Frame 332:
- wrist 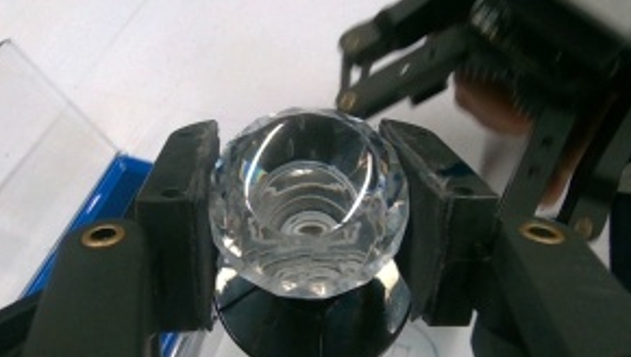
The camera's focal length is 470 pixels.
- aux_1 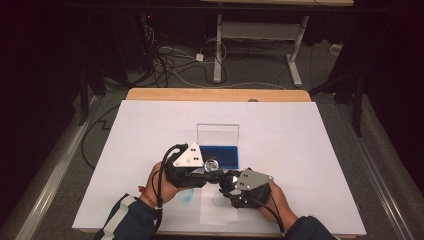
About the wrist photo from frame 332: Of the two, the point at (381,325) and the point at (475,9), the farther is the point at (475,9).
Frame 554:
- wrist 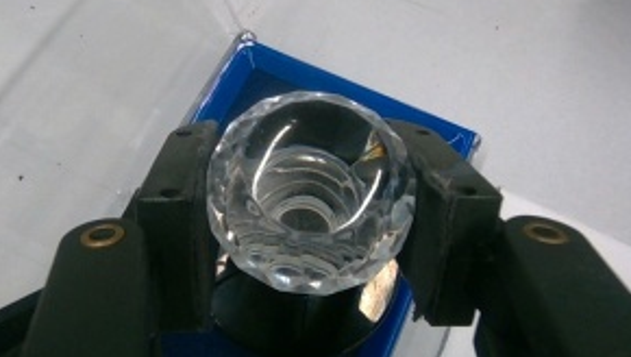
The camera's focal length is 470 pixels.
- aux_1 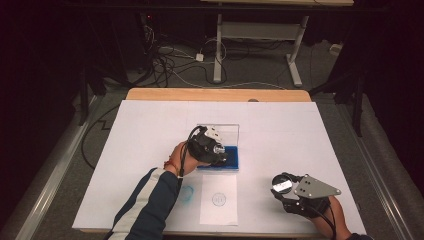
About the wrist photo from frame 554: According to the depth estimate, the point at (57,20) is 17.7 cm from the camera.
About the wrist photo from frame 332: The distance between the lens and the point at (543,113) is 16.0 cm.
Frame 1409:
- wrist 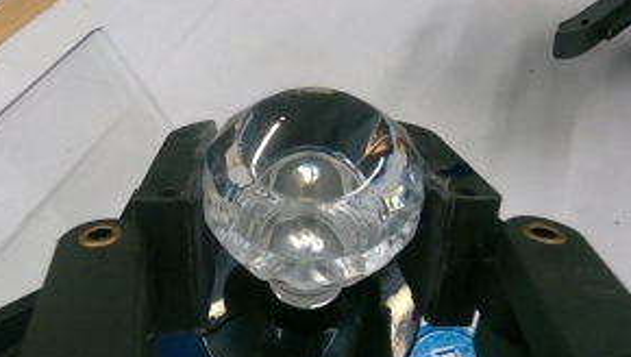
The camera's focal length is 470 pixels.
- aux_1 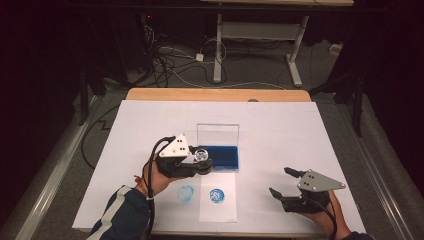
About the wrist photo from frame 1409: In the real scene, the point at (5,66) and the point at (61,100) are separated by 20.2 cm, point to point.
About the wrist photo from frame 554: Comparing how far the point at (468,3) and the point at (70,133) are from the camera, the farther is the point at (468,3).
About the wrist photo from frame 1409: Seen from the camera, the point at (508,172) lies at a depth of 28.4 cm.
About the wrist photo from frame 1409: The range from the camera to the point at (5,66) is 36.1 cm.
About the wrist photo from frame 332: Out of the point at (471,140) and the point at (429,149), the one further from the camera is the point at (471,140).
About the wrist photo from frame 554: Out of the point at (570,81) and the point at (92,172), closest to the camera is the point at (92,172).
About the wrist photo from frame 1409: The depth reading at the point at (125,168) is 28.9 cm.
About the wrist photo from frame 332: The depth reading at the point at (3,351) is 6.5 cm.
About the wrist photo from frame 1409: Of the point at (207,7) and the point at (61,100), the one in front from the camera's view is the point at (61,100).
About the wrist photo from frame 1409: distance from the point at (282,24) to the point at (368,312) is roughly 33.0 cm
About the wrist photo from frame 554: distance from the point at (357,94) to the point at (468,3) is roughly 7.3 cm
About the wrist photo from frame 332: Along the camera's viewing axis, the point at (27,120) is 31.2 cm out.
